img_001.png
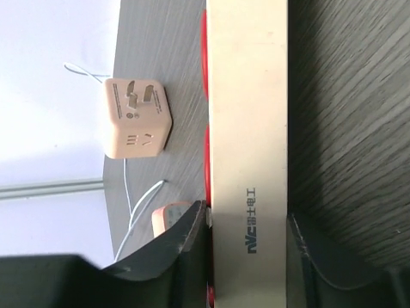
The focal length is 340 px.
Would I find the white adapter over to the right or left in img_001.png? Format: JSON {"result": "left"}
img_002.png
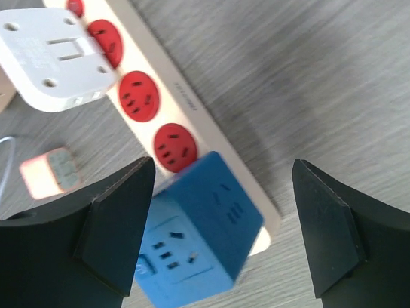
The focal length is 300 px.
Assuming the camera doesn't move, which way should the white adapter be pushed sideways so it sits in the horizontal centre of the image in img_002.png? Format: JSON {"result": "right"}
